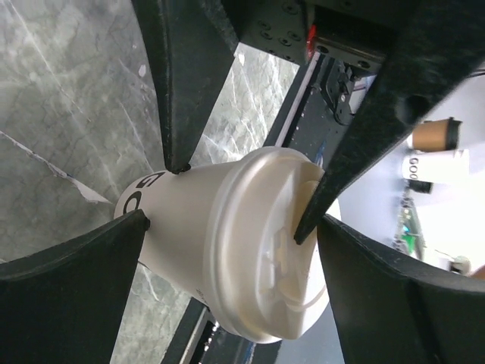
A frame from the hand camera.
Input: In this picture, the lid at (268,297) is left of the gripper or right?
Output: Hmm, right.
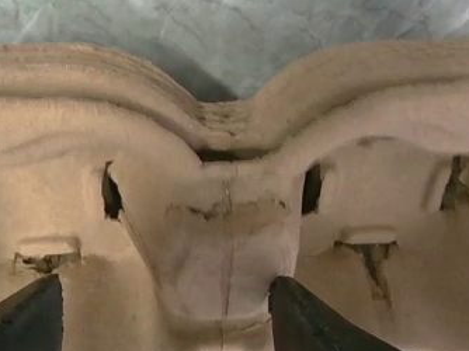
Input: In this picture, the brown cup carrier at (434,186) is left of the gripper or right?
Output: Hmm, right.
